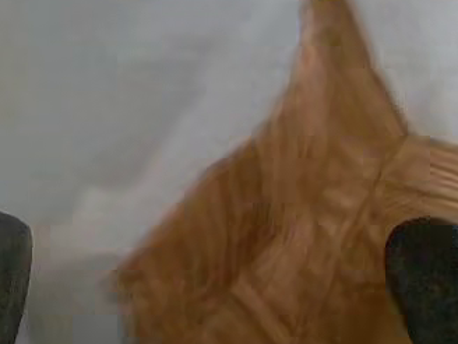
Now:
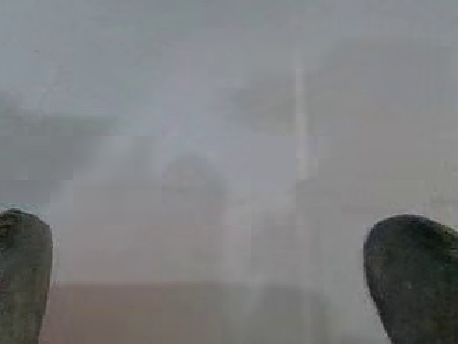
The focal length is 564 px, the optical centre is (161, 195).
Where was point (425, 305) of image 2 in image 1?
on the gripper
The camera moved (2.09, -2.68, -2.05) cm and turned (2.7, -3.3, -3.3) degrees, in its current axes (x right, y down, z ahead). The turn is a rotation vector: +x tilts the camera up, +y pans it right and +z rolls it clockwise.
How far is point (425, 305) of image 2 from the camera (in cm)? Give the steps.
Match in image 1: it moves with the camera, so can't triangulate
Depth: about 8.2 cm
